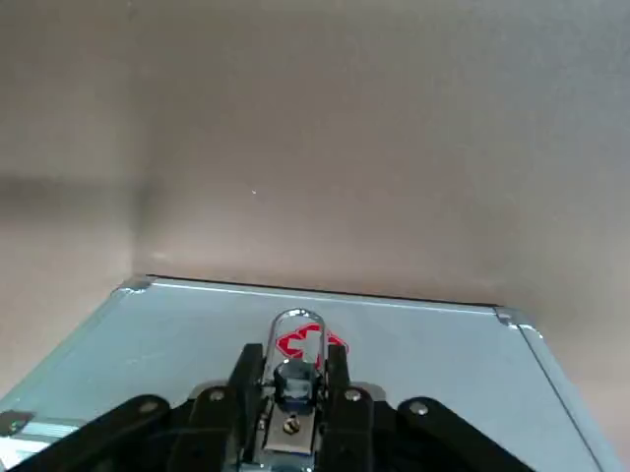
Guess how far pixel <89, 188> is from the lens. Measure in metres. approximately 0.220 m
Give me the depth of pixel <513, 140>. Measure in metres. approximately 0.189 m
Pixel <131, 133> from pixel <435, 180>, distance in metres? approximately 0.164 m
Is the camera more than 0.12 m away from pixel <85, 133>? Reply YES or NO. YES
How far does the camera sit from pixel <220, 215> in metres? approximately 0.220 m
